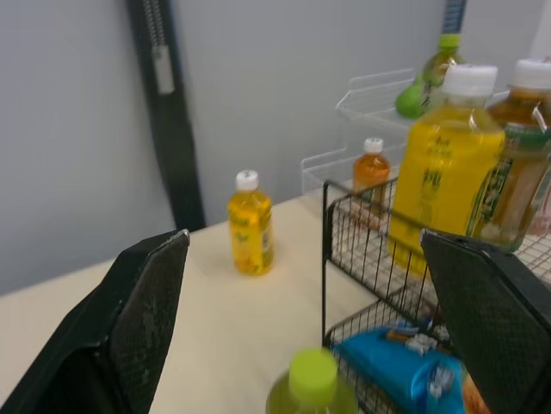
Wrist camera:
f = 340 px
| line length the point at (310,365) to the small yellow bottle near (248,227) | 11 in |
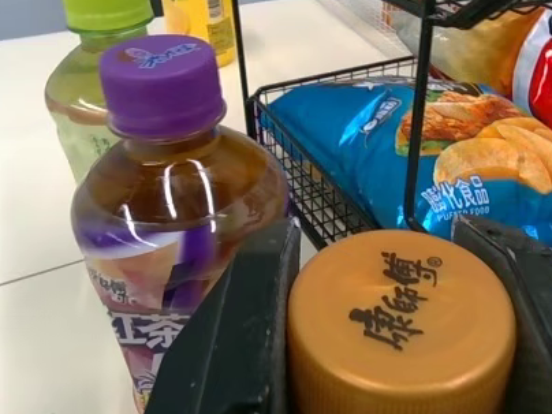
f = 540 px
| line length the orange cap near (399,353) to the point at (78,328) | 10 in |
